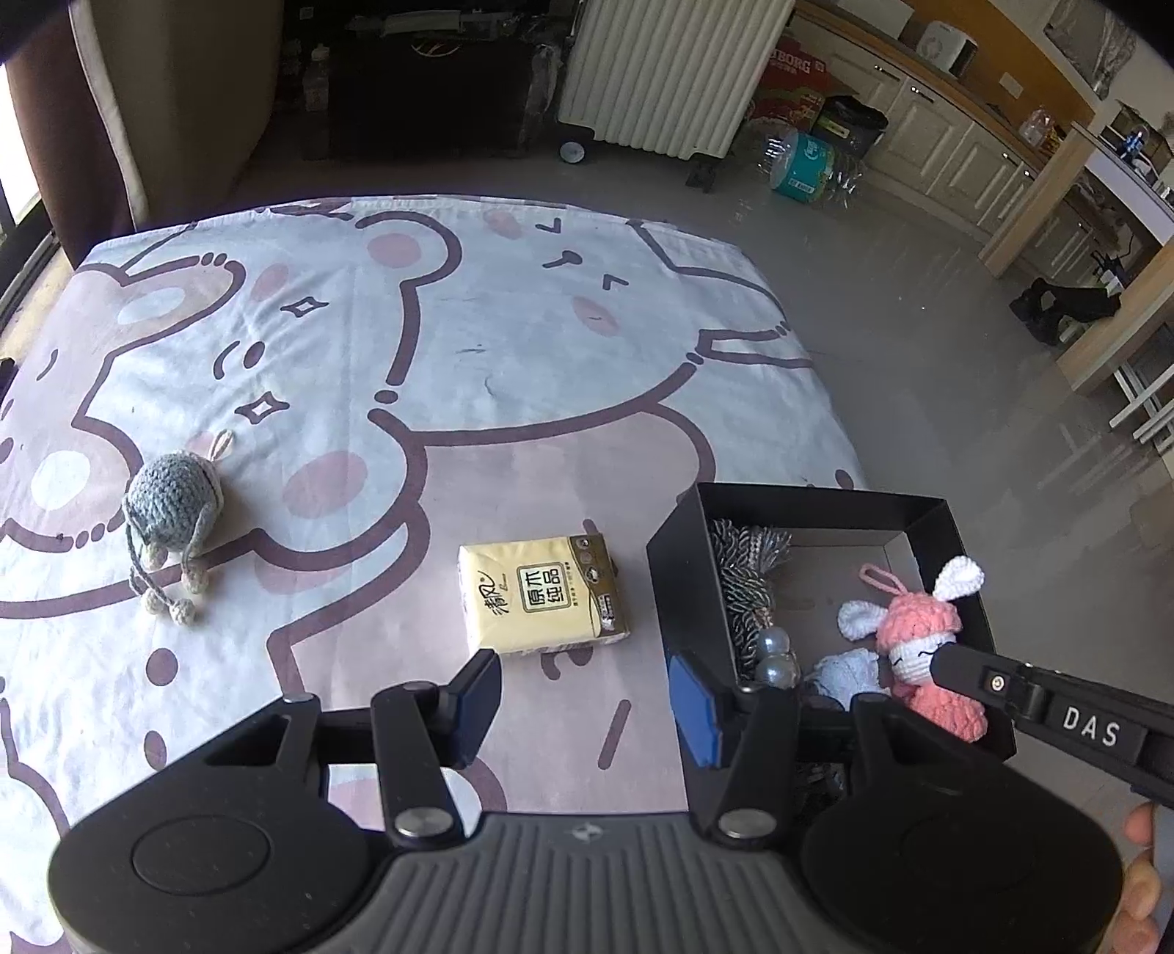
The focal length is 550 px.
<question>Would a gripper starting at the right edge of the image have less or more risk of hitting the grey crochet toy than one at the left edge?</question>
<answer>less</answer>
<question>Which is nearer the right edge of the frame, the grey crochet toy or the yellow tissue pack?</question>
<answer>the yellow tissue pack</answer>
<question>If the pink crochet bunny drifted to the left in the image, would it gain clearance from the yellow tissue pack?</question>
<answer>no</answer>
